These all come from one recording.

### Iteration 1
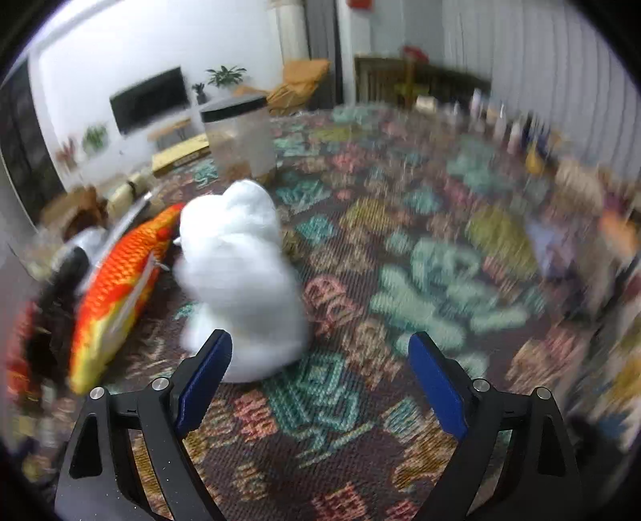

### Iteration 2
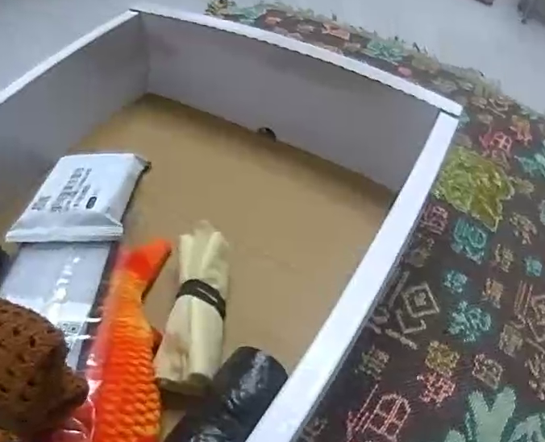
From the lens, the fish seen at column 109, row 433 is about 23.3cm away.
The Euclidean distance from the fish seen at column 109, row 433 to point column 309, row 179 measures 26.4cm.
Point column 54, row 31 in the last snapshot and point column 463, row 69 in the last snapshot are 167.9cm apart.
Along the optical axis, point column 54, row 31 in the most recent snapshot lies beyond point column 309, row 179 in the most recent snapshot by 134.5cm.
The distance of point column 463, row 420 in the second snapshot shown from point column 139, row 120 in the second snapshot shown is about 37.6cm.
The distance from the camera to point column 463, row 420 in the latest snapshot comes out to 30.4cm.
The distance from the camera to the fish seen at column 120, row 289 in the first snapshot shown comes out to 14.7cm.
